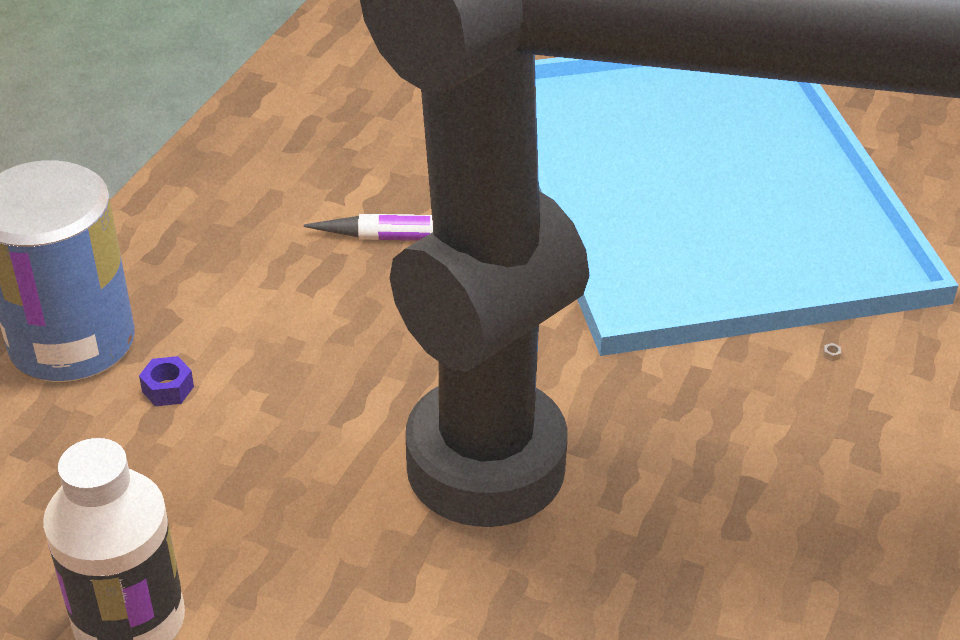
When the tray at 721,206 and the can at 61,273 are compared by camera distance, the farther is the tray.
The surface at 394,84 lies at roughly 43.8 in from the camera.
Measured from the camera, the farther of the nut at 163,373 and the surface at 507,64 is the nut at 163,373.
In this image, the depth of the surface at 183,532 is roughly 31.5 in.
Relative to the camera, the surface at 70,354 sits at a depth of 34.0 in.
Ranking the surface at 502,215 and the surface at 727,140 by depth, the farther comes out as the surface at 727,140.
